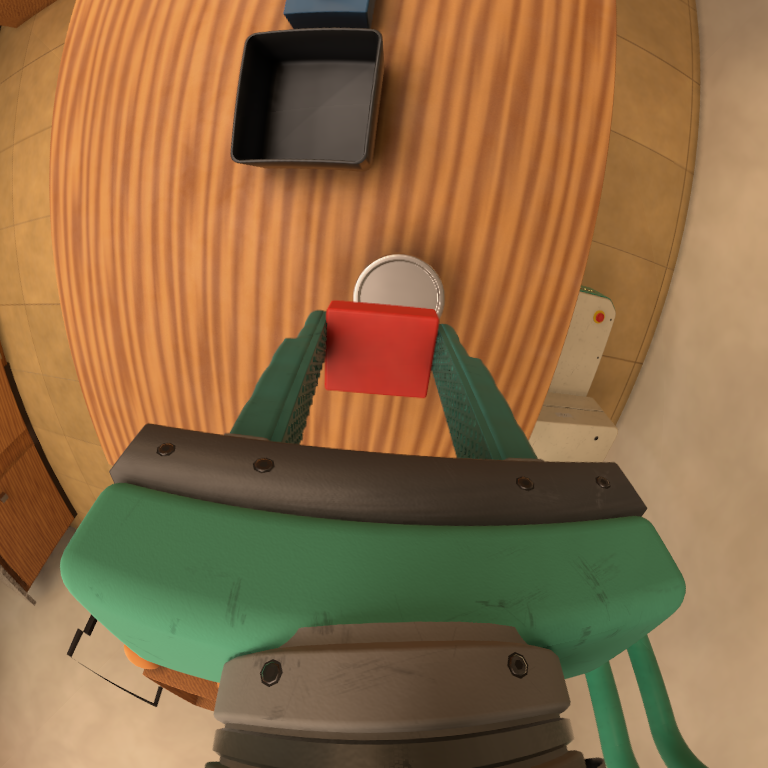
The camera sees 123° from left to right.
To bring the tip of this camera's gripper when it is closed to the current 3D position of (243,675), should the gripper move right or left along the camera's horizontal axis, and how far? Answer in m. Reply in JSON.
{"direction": "left", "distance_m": 0.018}

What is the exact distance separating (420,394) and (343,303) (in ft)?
0.222

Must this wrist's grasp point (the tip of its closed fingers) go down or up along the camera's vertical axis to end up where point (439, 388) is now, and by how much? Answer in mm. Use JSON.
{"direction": "down", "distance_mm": 30}

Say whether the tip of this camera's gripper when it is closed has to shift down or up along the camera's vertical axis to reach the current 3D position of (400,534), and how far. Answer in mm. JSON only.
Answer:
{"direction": "down", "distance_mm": 55}

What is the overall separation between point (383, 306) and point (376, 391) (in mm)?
49

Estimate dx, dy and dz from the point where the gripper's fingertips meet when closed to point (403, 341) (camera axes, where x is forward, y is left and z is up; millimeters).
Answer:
(-17, -12, -5)

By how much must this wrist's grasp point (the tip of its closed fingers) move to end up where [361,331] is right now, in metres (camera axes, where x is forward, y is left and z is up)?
(-0.020, 0.010, 0.000)

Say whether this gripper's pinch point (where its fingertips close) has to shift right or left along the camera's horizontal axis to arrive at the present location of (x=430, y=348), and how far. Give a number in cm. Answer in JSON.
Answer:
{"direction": "right", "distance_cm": 2.7}

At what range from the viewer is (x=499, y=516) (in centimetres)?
6.7

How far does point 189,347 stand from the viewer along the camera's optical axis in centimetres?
42.2

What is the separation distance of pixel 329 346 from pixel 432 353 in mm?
56

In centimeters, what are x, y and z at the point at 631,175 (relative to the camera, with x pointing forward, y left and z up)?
(95.2, -93.2, 78.5)

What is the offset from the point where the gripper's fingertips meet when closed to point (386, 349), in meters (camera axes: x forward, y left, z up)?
(-0.015, -0.003, -0.009)

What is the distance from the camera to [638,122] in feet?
2.753

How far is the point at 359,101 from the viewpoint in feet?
0.919

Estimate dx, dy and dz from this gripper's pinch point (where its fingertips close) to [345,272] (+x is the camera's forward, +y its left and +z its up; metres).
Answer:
(0.169, 0.040, 0.094)

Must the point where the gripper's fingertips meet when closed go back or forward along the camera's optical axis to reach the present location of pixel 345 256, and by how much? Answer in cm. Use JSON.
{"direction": "forward", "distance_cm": 16.0}

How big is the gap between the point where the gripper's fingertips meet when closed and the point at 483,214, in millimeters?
228

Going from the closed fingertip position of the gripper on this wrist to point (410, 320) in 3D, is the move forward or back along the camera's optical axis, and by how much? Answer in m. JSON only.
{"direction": "back", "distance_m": 0.023}

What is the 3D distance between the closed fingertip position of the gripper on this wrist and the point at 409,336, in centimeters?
2.4
